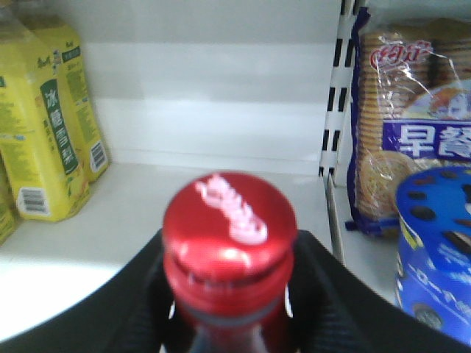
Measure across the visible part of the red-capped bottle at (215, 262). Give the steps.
Real size ≈ 2.9 cm
Edges: (164, 262), (293, 262)
Size in pixels = 293 − 164 = 129 px
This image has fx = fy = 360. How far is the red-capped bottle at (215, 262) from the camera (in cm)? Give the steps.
Distance = focal length × real size / size in pixels = 360 × 2.9 / 129 = 8.1 cm
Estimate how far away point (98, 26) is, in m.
0.385
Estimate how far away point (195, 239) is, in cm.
7.3
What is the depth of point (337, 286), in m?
0.083
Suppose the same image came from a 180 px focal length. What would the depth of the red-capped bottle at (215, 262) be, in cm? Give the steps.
Distance = focal length × real size / size in pixels = 180 × 2.9 / 129 = 4.0 cm
